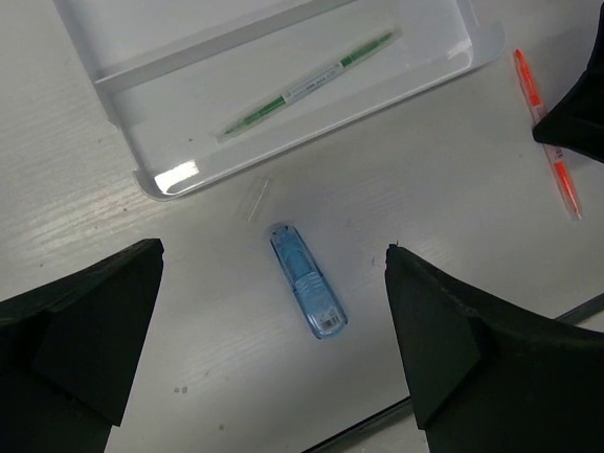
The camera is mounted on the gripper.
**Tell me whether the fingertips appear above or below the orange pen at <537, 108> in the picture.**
Below.

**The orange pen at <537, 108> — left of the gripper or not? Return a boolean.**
false

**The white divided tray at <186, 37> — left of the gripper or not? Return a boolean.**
true

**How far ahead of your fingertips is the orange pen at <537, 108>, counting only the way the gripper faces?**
Roughly 18.3 centimeters.

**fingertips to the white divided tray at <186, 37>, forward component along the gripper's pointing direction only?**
Approximately 18.0 centimeters.

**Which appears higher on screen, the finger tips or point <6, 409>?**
The finger tips.

